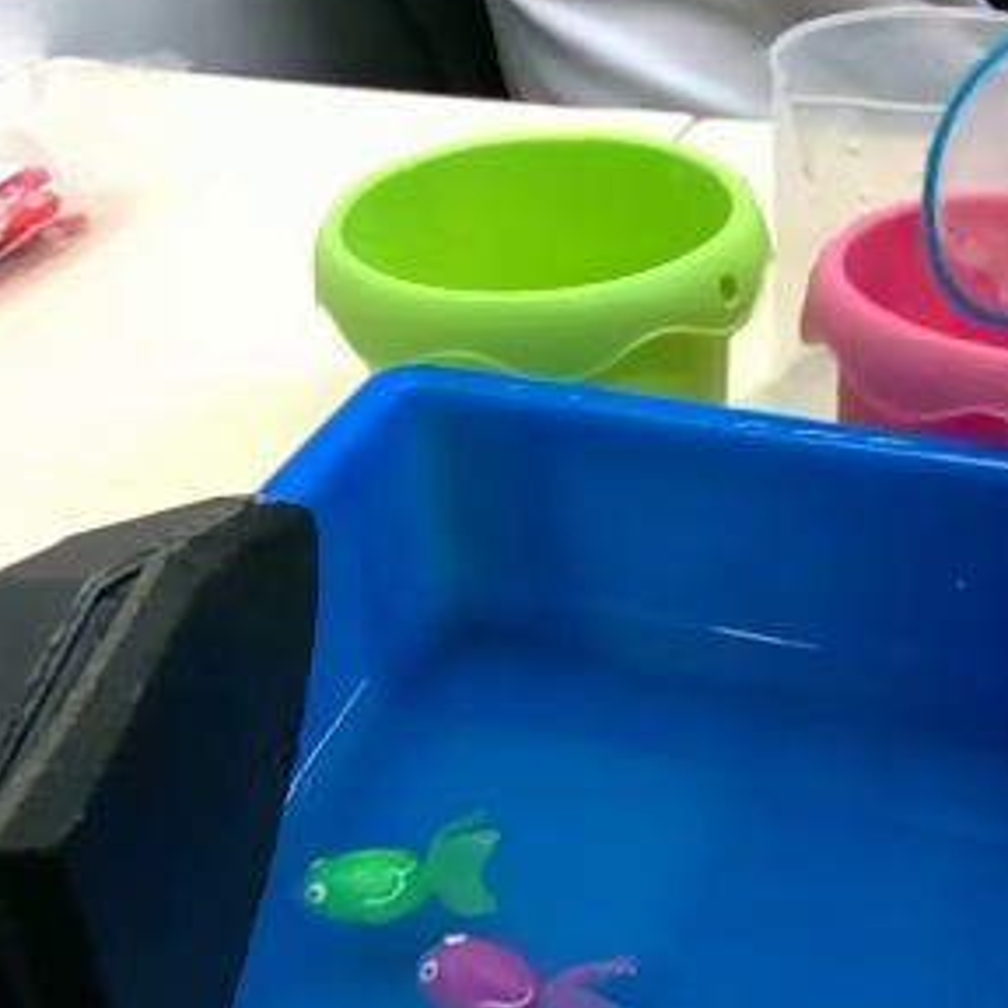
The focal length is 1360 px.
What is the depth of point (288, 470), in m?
0.272
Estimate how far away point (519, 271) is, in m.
0.383
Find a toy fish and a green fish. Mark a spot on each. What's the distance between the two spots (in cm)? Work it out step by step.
Toy fish: at (491, 995), depth ~ 23.4 cm
Green fish: at (372, 883), depth ~ 25.5 cm
Offset across the image ~ 3.0 cm
Depth offset = 25.5 - 23.4 = 2.1 cm
Total distance = sqrt(offset across the image**2 + depth offset**2) = sqrt(3.0**2 + 2.1**2) = 3.7 cm
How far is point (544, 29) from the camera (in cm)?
83.5
